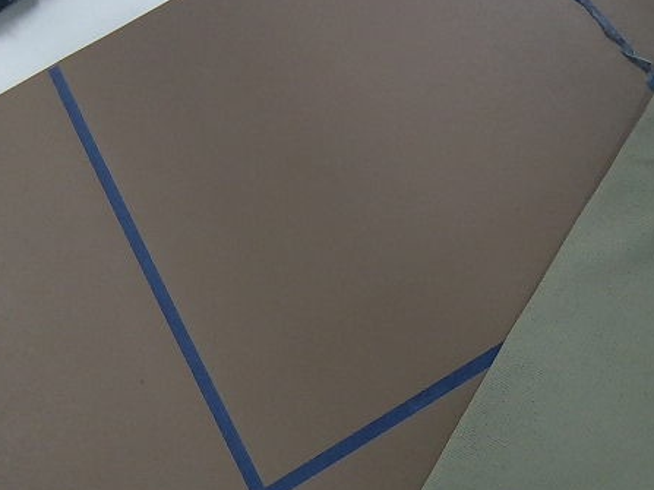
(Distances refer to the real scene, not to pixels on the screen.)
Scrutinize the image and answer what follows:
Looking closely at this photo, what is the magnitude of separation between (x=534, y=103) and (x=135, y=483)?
40.1cm

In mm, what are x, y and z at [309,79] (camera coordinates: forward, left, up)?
(552, 14, 135)

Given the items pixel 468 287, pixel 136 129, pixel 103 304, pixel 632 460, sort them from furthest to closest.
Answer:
1. pixel 136 129
2. pixel 103 304
3. pixel 468 287
4. pixel 632 460

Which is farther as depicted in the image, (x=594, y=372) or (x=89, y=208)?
(x=89, y=208)

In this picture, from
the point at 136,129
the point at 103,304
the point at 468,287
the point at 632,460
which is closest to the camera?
the point at 632,460

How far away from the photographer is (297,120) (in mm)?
542

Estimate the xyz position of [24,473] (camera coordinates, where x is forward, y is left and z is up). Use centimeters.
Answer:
(49.4, 21.3, -16.1)

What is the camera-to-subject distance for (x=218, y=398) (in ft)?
1.597

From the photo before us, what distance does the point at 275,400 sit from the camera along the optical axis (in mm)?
480

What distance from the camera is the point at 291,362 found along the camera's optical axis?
48.6 cm

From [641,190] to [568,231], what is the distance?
0.201 feet

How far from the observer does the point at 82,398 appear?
503 millimetres

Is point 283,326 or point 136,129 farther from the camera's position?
point 136,129

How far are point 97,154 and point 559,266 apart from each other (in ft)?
1.222

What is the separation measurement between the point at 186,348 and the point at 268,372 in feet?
0.210

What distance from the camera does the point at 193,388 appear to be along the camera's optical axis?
492 millimetres

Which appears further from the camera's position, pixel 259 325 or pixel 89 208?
pixel 89 208

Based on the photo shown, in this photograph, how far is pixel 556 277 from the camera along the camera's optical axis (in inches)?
18.61

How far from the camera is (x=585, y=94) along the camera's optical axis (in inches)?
20.08

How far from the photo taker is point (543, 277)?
47.5cm

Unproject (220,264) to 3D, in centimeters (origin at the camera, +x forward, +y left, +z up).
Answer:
(51.7, 8.0, -1.4)

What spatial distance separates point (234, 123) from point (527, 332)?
0.278 meters

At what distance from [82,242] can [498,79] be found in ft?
1.144
